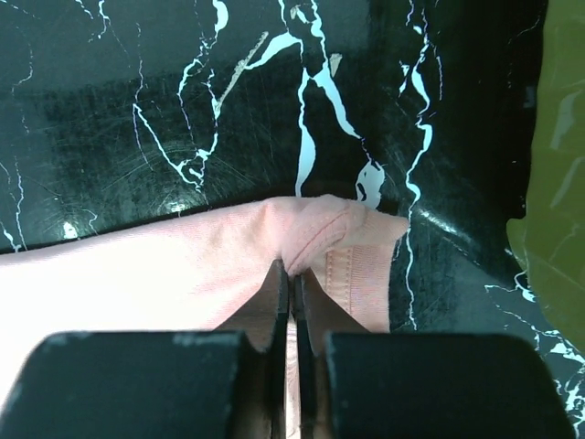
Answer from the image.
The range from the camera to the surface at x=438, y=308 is 16 cm.
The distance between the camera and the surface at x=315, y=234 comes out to 13 cm.
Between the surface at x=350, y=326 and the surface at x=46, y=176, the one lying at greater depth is the surface at x=46, y=176.
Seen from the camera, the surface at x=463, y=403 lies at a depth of 3 cm.
